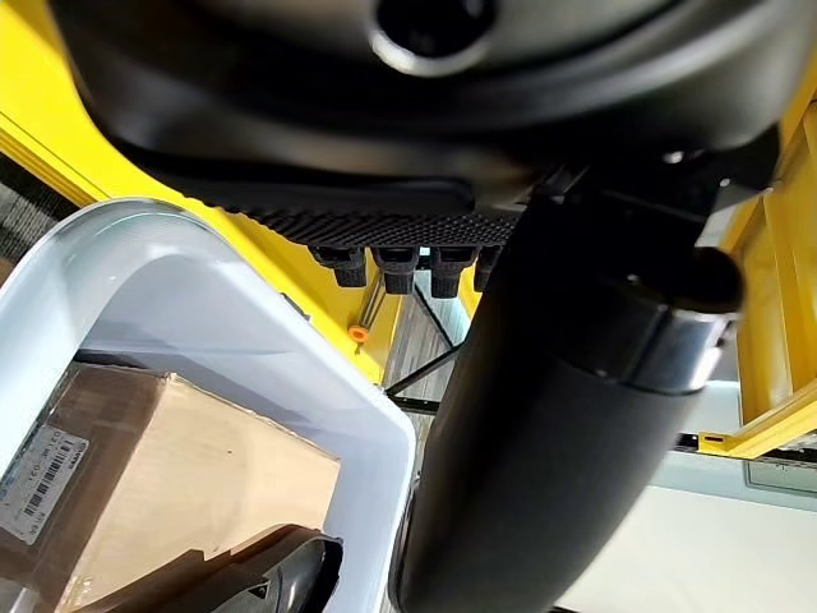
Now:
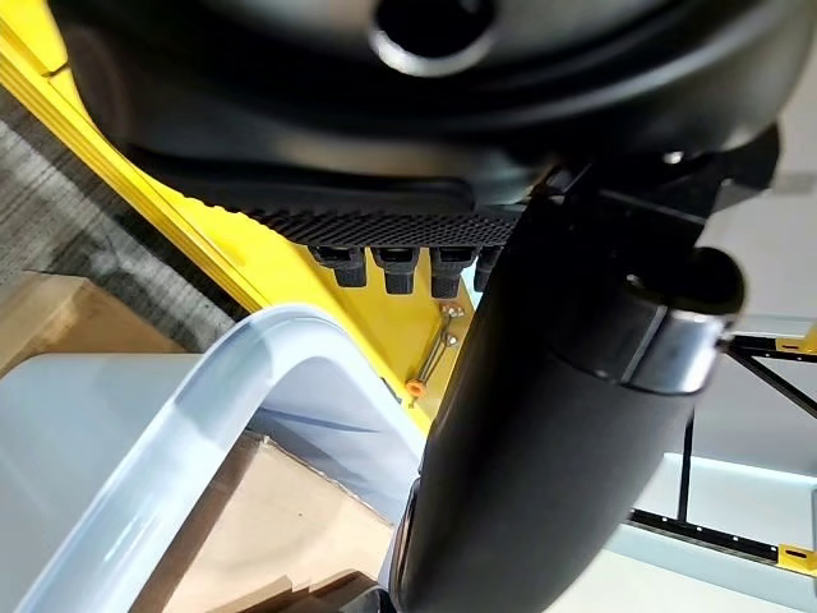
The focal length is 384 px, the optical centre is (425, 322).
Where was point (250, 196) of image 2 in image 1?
on the gripper
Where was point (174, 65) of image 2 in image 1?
on the gripper
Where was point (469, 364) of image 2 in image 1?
on the gripper
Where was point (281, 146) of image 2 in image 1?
on the gripper
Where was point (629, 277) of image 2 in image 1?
on the gripper
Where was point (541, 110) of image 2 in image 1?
on the gripper
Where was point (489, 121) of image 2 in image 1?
on the gripper
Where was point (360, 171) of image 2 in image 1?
on the gripper
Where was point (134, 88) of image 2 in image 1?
on the gripper
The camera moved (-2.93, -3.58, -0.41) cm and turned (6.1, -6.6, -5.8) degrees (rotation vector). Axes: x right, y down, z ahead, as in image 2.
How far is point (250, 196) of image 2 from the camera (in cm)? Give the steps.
In image 1: it moves with the camera, so can't triangulate
Estimated depth: about 6.1 cm
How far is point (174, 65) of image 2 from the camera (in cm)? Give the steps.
In image 1: it moves with the camera, so can't triangulate
Estimated depth: about 4.3 cm
